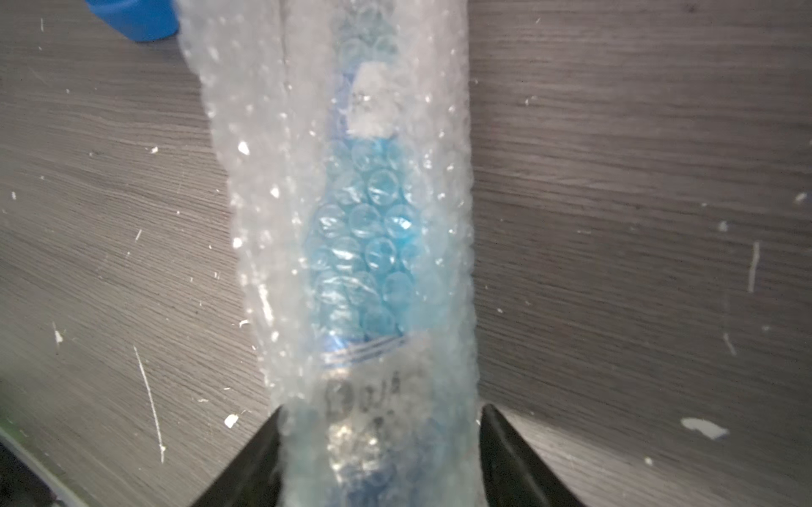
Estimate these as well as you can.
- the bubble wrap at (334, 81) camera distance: 9.0 cm
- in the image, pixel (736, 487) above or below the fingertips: below
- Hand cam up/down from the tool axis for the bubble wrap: up
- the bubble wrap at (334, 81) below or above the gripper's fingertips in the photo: above
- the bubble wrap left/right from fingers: 2.0 cm to the left
